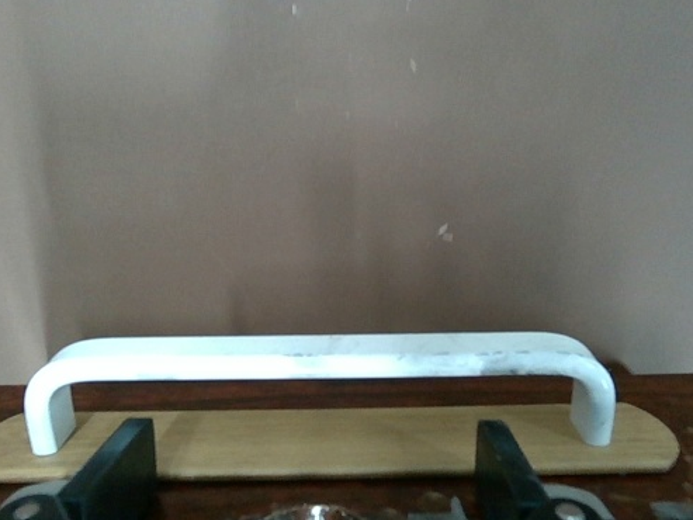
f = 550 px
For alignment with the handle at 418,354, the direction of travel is right.
